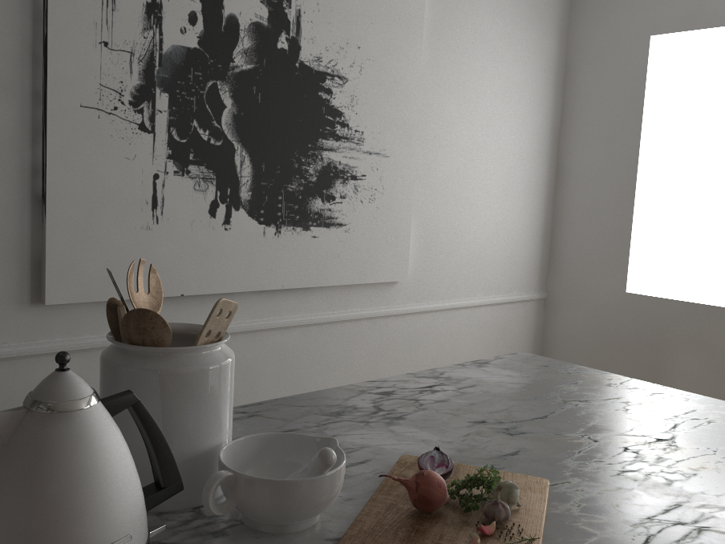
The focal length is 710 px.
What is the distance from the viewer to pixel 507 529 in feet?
2.87

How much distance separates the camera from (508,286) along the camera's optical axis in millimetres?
3712

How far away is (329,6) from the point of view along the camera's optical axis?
265 centimetres

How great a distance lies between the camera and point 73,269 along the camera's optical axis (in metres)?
2.12

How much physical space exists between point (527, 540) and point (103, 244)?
1.70m

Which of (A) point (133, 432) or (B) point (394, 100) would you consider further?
(B) point (394, 100)

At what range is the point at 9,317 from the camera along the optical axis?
2053 mm

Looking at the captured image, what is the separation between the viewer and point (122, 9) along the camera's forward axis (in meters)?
2.12

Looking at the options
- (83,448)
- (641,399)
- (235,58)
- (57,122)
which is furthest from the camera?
(235,58)

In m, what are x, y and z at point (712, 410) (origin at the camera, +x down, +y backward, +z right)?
(0.28, -1.48, 0.72)

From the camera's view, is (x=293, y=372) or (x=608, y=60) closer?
(x=293, y=372)

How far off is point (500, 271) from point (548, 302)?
477 mm

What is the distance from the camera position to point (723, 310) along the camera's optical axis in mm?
3281

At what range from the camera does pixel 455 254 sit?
133 inches

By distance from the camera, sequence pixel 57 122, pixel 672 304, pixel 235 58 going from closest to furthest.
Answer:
pixel 57 122
pixel 235 58
pixel 672 304

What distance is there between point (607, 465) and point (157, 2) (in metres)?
1.87

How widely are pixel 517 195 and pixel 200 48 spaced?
1.93 meters

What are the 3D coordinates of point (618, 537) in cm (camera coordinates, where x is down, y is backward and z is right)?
(33, -90, 32)

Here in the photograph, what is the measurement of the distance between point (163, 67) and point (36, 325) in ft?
2.91

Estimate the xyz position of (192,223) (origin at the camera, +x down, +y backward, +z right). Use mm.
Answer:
(-163, -2374, -572)

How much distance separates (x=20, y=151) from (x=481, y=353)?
93.7 inches

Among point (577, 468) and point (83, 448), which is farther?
point (577, 468)

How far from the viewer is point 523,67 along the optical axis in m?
3.57
